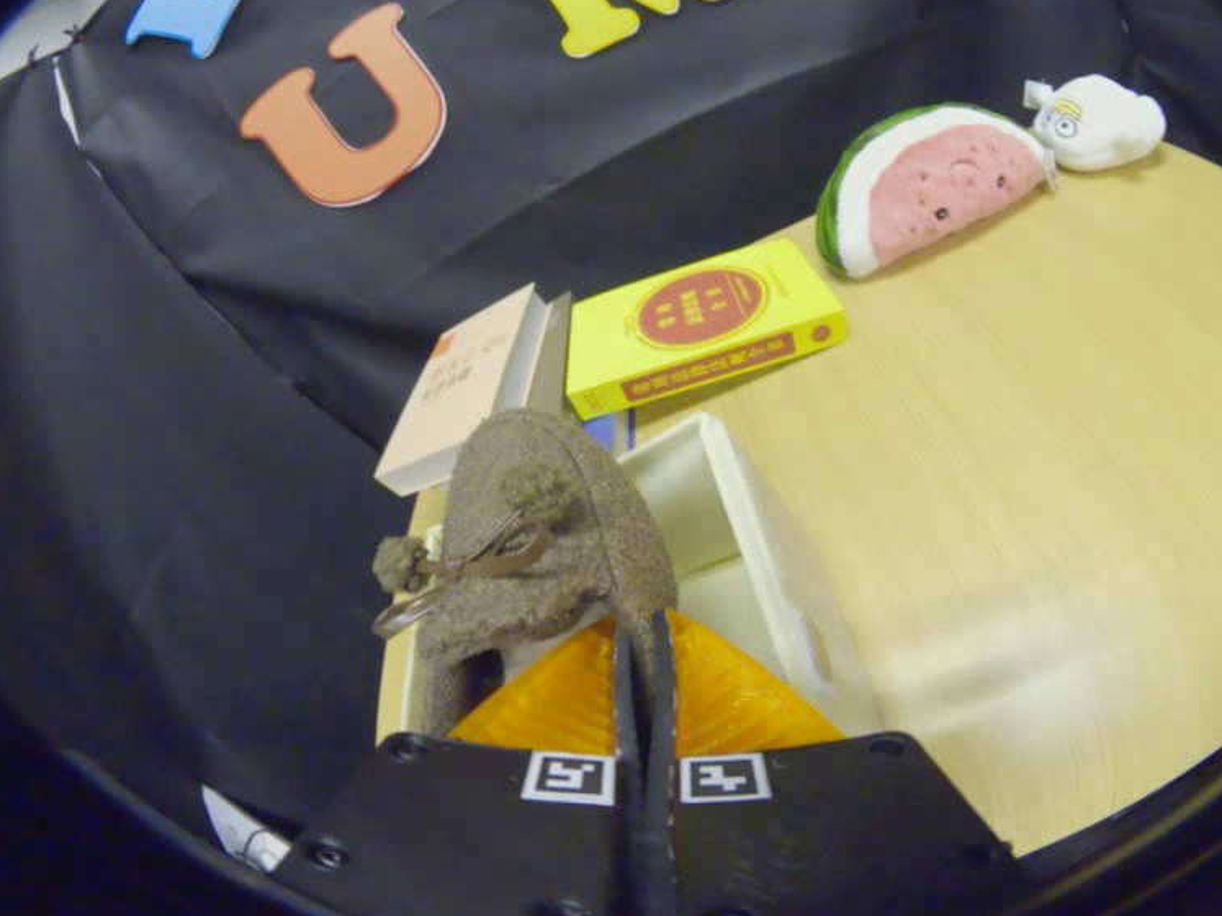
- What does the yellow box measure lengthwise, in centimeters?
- about 27.4 cm
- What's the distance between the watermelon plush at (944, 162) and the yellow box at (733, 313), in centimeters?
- about 29.1 cm
